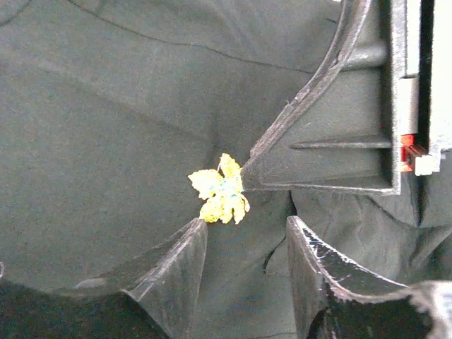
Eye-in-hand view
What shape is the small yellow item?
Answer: Like a flower with petals
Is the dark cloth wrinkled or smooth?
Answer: Wrinkled
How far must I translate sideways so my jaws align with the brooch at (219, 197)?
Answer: Left: 0.017 metres.
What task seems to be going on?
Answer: The gripper seems to be reaching to pick up a small yellow item from the dark cloth.
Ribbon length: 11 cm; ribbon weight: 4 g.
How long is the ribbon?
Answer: The ribbon is 11 cm long.
